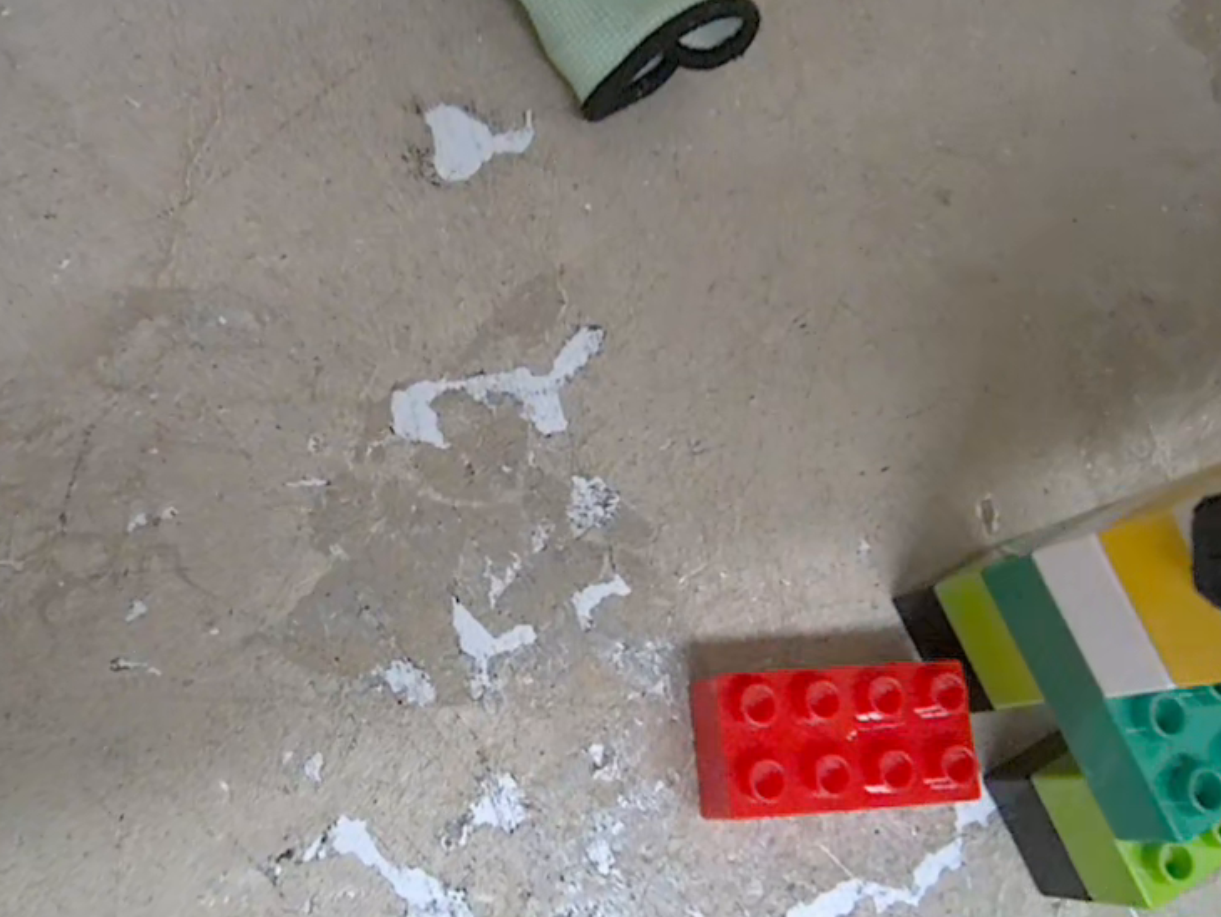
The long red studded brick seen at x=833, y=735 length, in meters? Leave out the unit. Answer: 0.07
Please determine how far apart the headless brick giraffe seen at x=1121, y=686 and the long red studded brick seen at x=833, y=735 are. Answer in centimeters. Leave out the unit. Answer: 6
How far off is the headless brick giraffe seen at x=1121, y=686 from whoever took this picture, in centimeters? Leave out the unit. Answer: 22
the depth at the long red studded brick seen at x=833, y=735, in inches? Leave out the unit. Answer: 10
